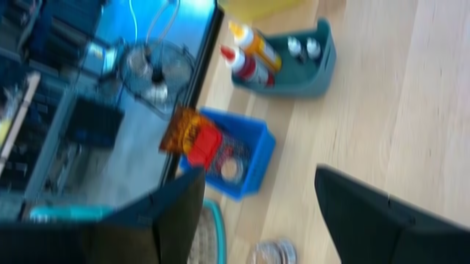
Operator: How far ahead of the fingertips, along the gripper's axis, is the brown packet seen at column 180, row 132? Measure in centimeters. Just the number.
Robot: 25.2
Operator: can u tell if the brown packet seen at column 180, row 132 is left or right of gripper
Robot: left
